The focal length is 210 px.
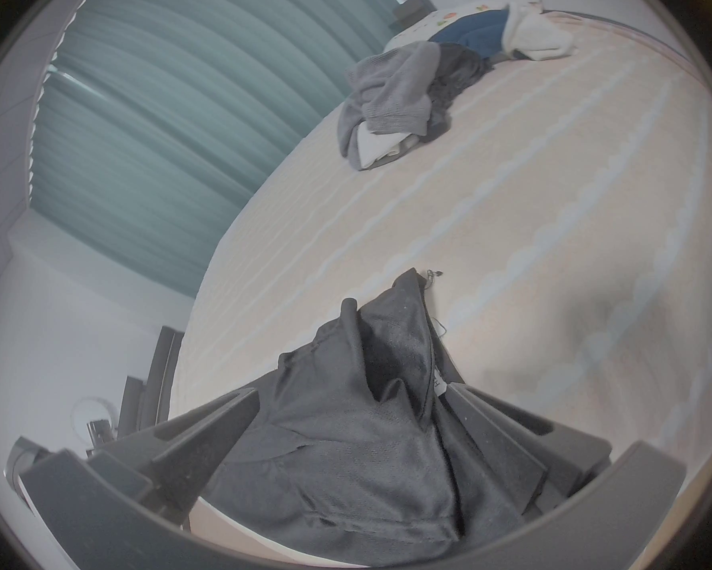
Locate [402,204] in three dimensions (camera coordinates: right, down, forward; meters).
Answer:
(0.055, -0.093, 0.231)

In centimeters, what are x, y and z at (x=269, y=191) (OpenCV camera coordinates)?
(-38.7, -42.1, 84.1)

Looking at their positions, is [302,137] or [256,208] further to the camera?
[302,137]

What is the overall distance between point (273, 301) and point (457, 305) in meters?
0.285

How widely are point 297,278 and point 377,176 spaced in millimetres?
197

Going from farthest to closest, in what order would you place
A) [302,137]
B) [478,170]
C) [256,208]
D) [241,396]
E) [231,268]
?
[302,137] → [256,208] → [231,268] → [478,170] → [241,396]

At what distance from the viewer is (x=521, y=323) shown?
4.46 inches

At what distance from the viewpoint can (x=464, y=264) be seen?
0.516 feet

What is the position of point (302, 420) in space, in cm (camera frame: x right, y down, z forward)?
(-5.0, 12.9, 17.2)

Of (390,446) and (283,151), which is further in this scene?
(283,151)

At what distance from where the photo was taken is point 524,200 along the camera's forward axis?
13.9 centimetres

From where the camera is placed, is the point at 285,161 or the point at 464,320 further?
the point at 285,161

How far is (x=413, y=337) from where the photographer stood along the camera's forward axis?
15.3 centimetres

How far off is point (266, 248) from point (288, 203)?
0.490 ft

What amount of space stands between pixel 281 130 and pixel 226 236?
2.716 ft

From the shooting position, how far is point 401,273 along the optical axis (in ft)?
0.635

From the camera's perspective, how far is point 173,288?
6.369 ft

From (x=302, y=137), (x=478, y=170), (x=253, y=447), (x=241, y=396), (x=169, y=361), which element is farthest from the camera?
(x=169, y=361)

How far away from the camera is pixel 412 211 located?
218 millimetres

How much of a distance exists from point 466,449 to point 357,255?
0.210 meters

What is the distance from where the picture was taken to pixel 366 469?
0.124 m

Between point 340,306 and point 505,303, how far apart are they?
0.516ft

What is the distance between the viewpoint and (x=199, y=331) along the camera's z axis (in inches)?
26.34
